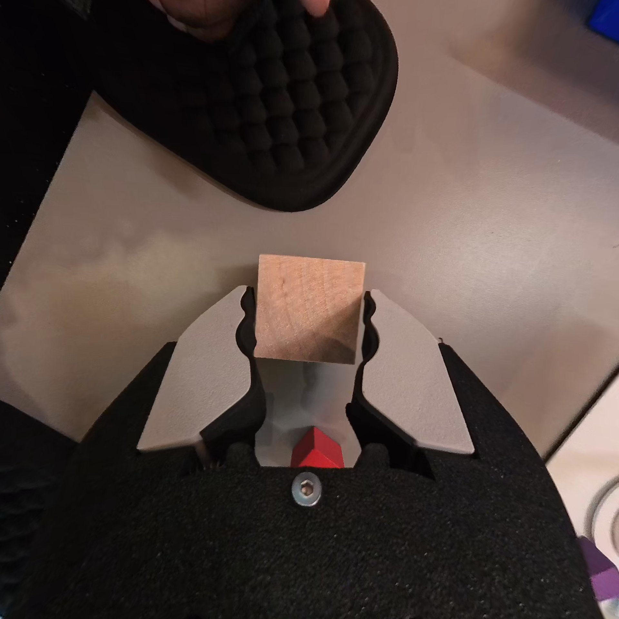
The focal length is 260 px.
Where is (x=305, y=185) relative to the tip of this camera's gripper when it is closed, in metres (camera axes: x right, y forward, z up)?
(-0.002, 0.009, 0.063)

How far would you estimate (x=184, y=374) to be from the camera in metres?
0.078

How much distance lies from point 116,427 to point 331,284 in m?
0.093

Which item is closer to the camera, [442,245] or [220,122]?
[220,122]

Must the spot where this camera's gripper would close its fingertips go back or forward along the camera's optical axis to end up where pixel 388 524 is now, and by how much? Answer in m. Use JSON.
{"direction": "back", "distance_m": 0.099}

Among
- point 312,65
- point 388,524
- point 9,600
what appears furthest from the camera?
point 9,600

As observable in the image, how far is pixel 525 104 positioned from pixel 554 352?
0.524 ft

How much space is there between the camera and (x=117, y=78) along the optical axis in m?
0.148

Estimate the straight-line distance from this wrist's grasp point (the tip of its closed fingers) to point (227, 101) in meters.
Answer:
0.118

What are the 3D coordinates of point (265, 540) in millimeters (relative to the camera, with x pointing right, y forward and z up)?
(-7, 43, -38)

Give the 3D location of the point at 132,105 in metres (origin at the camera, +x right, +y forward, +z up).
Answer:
(-0.103, 0.152, 0.120)

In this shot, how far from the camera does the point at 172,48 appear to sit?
14.4 centimetres

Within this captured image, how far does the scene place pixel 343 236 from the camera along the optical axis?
6.72 inches

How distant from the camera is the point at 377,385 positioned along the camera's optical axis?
7.5 centimetres

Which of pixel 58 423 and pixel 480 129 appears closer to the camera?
pixel 480 129

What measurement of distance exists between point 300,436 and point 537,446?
0.545 ft

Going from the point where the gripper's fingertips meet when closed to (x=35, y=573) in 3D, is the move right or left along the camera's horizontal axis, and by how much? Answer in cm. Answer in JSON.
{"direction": "left", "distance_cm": 4.5}

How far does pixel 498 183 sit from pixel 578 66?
7.9 cm

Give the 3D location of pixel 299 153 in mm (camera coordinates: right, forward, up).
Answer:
(-6, 149, 90)

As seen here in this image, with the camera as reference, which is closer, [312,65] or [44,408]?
[312,65]

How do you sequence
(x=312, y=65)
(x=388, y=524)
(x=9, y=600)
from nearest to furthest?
(x=388, y=524) < (x=312, y=65) < (x=9, y=600)

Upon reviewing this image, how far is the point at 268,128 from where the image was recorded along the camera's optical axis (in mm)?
148

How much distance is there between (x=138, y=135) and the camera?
0.166 metres

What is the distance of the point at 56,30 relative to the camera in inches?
6.19

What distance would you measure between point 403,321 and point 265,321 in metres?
0.062

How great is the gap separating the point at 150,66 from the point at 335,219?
0.134 meters

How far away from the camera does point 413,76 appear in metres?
0.160
